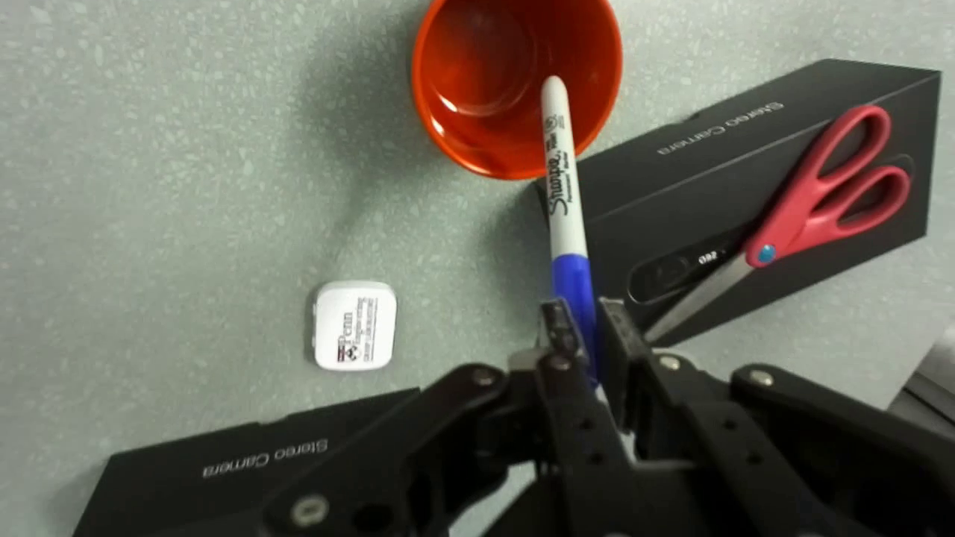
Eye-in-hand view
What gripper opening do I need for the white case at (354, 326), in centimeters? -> 4.9
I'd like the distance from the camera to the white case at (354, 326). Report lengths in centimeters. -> 33.8
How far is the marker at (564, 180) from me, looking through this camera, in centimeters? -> 19.7
